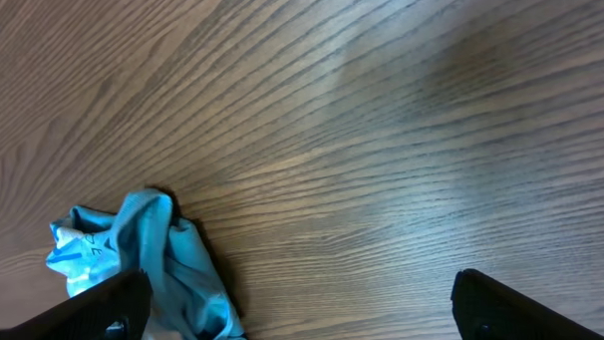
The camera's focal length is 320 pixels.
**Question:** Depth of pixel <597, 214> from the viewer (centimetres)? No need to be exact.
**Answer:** I'd say 19cm.

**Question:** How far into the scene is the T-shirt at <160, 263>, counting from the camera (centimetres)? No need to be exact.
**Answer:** Close to 29cm.

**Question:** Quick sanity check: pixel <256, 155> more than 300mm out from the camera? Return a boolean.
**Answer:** False

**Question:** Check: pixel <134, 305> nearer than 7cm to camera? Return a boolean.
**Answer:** False

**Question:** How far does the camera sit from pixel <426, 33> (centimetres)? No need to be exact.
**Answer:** Estimated at 18cm.

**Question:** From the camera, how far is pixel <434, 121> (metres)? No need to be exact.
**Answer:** I'd estimate 0.20m.

